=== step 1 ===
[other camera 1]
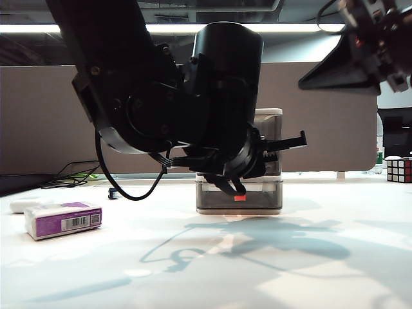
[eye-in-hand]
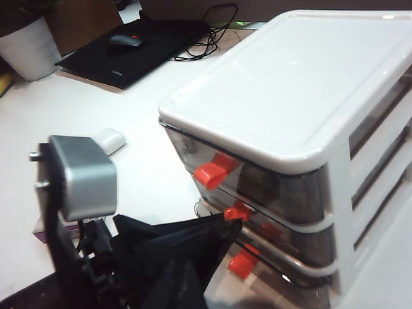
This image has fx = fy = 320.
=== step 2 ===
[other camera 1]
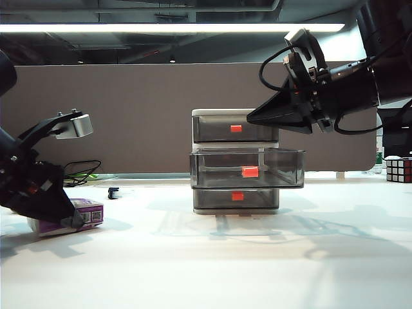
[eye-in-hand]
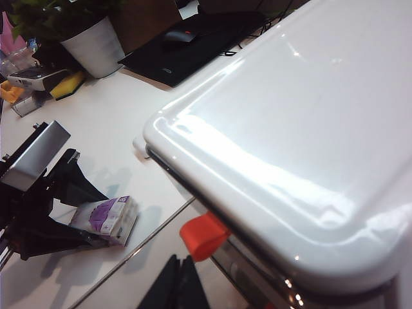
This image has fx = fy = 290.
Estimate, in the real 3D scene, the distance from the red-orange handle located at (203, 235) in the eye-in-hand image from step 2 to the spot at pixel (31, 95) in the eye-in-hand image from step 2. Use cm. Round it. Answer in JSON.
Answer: {"result_cm": 100}
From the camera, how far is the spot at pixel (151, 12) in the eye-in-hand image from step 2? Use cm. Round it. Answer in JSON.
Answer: {"result_cm": 91}
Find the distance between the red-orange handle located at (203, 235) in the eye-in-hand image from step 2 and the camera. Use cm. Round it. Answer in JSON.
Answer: {"result_cm": 12}
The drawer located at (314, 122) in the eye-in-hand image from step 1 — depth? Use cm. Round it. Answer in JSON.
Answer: {"result_cm": 17}
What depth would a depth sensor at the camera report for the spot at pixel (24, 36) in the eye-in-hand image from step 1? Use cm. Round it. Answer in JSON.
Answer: {"result_cm": 83}
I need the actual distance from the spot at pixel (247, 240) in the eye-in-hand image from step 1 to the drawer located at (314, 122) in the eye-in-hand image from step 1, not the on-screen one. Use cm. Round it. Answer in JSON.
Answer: {"result_cm": 12}
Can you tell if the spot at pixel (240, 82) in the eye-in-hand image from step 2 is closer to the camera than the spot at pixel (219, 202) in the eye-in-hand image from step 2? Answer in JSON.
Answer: {"result": false}
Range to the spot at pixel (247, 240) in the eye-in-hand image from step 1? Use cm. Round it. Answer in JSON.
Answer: {"result_cm": 26}
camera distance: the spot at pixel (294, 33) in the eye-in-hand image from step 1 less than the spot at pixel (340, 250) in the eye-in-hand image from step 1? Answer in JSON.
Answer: {"result": false}
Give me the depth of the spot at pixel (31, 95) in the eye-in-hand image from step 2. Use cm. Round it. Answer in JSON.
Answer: {"result_cm": 93}
